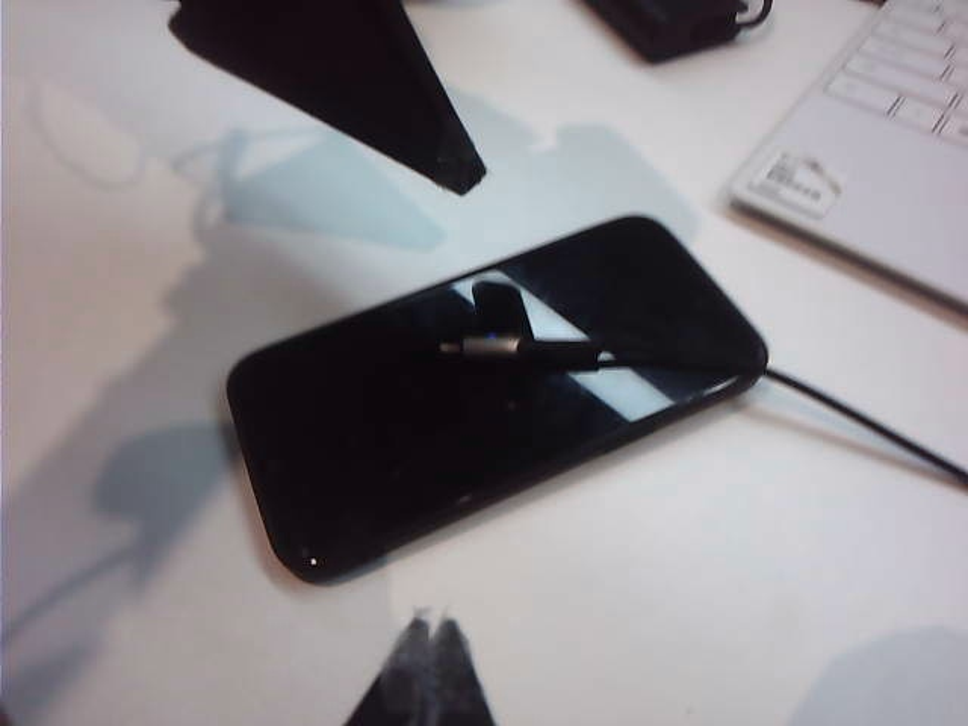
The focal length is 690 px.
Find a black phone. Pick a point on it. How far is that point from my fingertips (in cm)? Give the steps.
Where the fingertips would meet: at (428, 628), depth: about 9.6 cm
Black phone: at (374, 439), depth: about 20.5 cm
Forward = object depth - fingertip depth = 20.5 - 9.6 = 10.9 cm
Right of the fingertips: about -2.6 cm
Down from the fingertips: about -1.4 cm
Distance = sqrt(forward^2 + right^2 + down^2) = sqrt(10.9^2 + (-2.6)^2 + (-1.4)^2) = 11.3 cm
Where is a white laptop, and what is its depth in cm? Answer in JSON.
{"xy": [862, 167], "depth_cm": 27.6}
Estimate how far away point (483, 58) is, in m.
0.335
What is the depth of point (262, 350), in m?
0.225
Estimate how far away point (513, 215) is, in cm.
27.4
